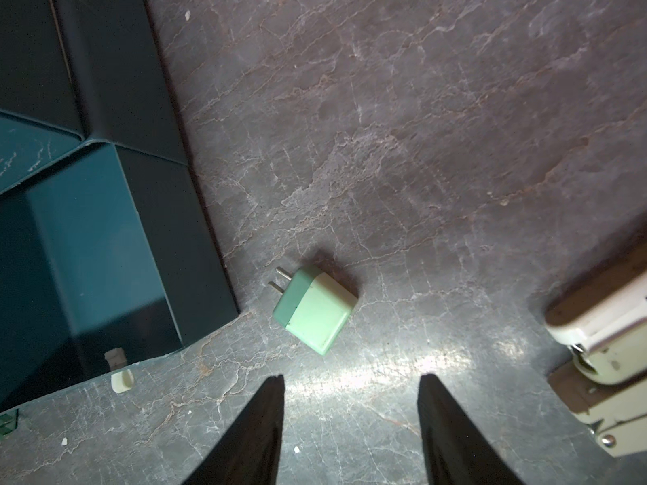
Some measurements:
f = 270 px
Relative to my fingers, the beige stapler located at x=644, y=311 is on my right.
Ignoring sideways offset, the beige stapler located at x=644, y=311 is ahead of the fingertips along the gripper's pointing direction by 4.8 cm.
